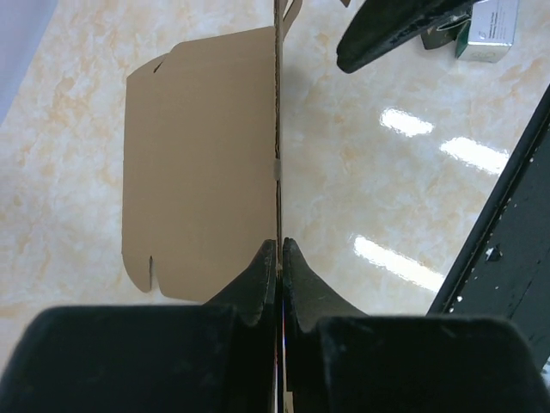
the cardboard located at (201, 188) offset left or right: Left: 11 cm.
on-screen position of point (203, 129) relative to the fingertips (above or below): Above.
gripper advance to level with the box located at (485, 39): 31 cm.
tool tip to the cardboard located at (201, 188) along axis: 23 cm.
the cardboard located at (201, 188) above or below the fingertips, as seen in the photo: Above.
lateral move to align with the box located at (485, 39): Right: 23 cm.
